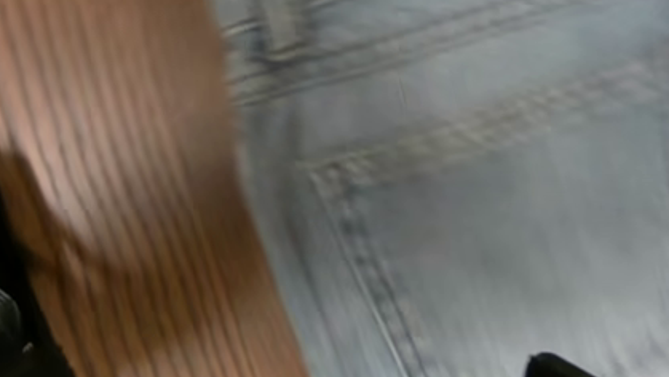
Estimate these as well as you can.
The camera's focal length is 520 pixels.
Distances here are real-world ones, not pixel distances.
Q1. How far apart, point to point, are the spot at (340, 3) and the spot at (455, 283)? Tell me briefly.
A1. Looks like 118 mm.

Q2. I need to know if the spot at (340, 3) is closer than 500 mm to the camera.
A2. Yes.

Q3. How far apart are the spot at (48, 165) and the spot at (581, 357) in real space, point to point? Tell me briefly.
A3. The distance is about 233 mm.

